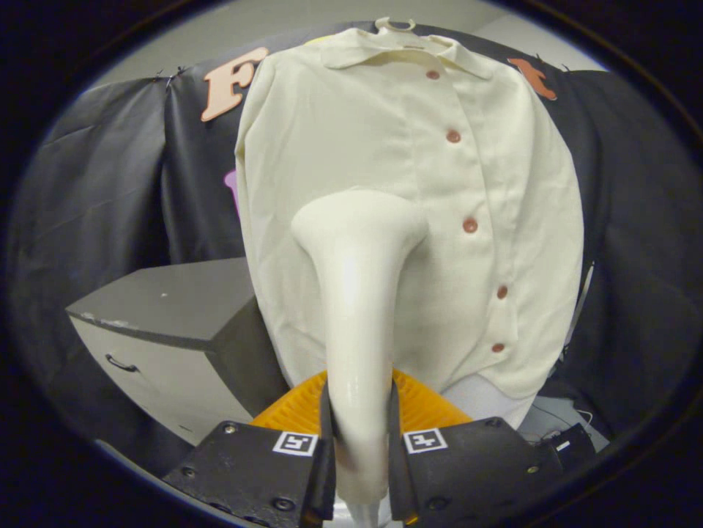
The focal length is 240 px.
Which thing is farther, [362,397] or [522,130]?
[522,130]

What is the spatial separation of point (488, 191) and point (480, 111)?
0.11 m

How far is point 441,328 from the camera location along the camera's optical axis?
0.724 ft

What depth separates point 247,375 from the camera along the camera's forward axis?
0.21 m

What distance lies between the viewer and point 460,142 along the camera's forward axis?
18.4 cm

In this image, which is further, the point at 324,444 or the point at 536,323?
the point at 536,323

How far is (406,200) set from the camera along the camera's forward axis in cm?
18.5

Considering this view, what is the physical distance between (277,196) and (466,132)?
0.637ft

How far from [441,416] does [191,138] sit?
35.70 inches

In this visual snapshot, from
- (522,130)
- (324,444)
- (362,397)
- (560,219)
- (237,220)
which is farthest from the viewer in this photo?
(237,220)

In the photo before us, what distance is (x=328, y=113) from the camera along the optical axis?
18.4 cm

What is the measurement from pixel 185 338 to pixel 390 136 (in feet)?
0.93

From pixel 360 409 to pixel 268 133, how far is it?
256 mm

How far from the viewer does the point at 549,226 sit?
0.647ft

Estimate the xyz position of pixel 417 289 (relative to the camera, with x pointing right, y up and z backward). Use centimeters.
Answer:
(6.1, -2.7, -21.6)

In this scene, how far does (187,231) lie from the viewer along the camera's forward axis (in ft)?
2.10

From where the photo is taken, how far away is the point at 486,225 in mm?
198

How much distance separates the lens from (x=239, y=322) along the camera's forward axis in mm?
220

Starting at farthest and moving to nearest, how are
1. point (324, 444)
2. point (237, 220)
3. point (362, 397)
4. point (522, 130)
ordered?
point (237, 220)
point (522, 130)
point (362, 397)
point (324, 444)

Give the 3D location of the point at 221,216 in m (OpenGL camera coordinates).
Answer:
(-0.399, 0.169, -0.648)

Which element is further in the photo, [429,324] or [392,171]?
[429,324]

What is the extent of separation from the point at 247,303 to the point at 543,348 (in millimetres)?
368

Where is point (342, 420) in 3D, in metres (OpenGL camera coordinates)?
(-0.006, -0.083, -0.089)
